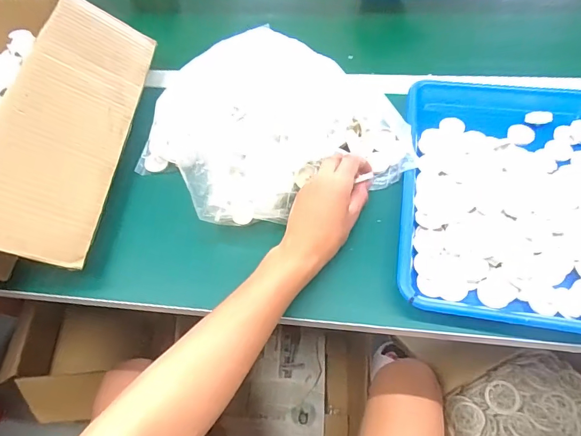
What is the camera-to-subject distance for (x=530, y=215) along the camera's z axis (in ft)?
1.463

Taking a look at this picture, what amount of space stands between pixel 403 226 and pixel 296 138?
17.7 centimetres

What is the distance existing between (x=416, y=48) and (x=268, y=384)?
1.259 m

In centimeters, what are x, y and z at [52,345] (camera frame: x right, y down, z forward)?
(-59.3, 31.8, 99.7)

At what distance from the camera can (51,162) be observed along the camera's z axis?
448 mm

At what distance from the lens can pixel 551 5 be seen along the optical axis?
1.201 m

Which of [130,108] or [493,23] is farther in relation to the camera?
[493,23]

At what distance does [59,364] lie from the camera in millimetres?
1001

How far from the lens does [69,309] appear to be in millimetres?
1049

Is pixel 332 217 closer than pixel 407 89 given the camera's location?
Yes

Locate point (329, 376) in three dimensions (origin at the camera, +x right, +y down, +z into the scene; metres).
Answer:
(0.100, 0.412, 1.039)

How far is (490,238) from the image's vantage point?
43.1 centimetres

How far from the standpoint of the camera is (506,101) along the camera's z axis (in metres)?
0.546

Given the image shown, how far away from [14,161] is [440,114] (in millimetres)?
520

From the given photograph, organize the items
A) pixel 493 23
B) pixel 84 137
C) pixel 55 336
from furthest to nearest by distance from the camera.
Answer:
pixel 493 23 > pixel 55 336 > pixel 84 137

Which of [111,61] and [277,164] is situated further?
[111,61]

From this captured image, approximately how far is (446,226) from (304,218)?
16.1 cm

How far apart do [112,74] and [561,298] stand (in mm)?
602

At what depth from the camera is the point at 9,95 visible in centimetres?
45.6

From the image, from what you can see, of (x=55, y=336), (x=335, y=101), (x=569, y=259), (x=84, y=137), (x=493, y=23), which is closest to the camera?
(x=569, y=259)

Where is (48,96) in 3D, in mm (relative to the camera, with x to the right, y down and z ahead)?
(-291, -146, 482)

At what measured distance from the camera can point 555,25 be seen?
1.232 m

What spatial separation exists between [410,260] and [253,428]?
76.8 cm
